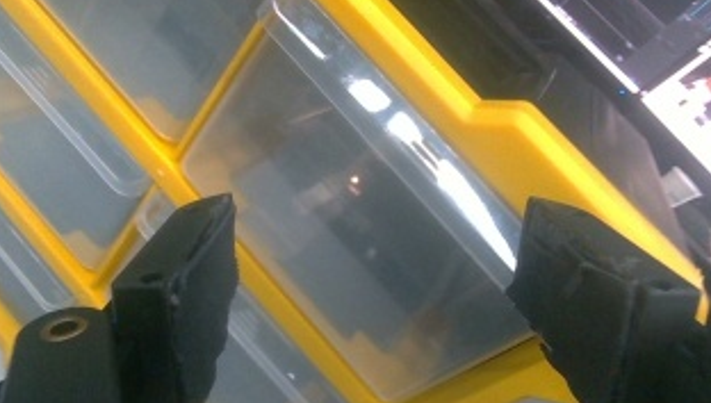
How far does the spot at x=203, y=265 lie from the point of view of this shot? Answer in meters. Answer in a sentence.
Answer:
The distance from the camera to the spot at x=203, y=265 is 0.079m.
What is the depth separation between the spot at x=58, y=324 and the spot at x=636, y=10, the farther of the two? Answer in meters. Answer in a sentence.
Answer:
Measured from the camera, the spot at x=636, y=10 sits behind the spot at x=58, y=324 by 1.273m.
So which is further, the spot at x=83, y=83 or the spot at x=137, y=374? Answer in a sentence.
Answer:
Comparing the spot at x=83, y=83 with the spot at x=137, y=374, the object at greater depth is the spot at x=83, y=83.
How far into the scene is the spot at x=639, y=290, counting from the camera? Answer in meters. Answer in a sentence.
Answer:
Looking through the camera, the spot at x=639, y=290 is about 0.070m away.
Depth estimate for the spot at x=295, y=219, please. Answer in meters. Answer in a sentence.
Answer:
The spot at x=295, y=219 appears at a camera distance of 0.162m.
Based on this photo, what's the distance between the spot at x=636, y=10 and the spot at x=58, y=324? Answer in meters. Answer in a sentence.
Answer:
The distance separating the spot at x=636, y=10 and the spot at x=58, y=324 is roughly 1.578m.
